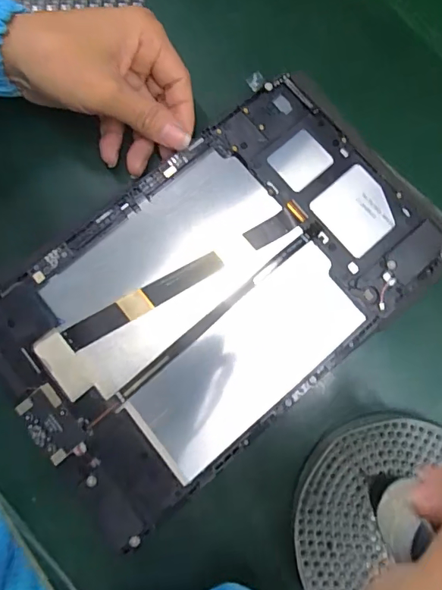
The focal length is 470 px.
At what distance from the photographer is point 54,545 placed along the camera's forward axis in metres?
0.289

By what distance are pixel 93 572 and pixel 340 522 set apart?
137 millimetres

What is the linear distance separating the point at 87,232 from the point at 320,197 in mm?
136

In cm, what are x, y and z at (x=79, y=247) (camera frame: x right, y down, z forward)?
(-8.0, -2.9, 27.1)

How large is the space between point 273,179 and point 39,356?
0.163 metres

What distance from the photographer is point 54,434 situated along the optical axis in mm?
265

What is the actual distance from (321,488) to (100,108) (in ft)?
0.791

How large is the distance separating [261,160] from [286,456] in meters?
0.171

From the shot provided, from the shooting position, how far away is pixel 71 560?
288 mm

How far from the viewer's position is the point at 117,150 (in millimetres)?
284

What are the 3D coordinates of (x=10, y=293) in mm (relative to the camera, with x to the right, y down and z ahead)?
(-117, -3, 272)

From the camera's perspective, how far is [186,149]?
0.897 ft

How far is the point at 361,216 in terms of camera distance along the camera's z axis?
0.883 feet

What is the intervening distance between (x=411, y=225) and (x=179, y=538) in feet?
0.715

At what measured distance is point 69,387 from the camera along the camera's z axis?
0.268 metres

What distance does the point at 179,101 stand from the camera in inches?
10.70

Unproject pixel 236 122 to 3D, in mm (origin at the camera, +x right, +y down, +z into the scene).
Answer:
(10, -105, 273)

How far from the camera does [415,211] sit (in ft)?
0.885
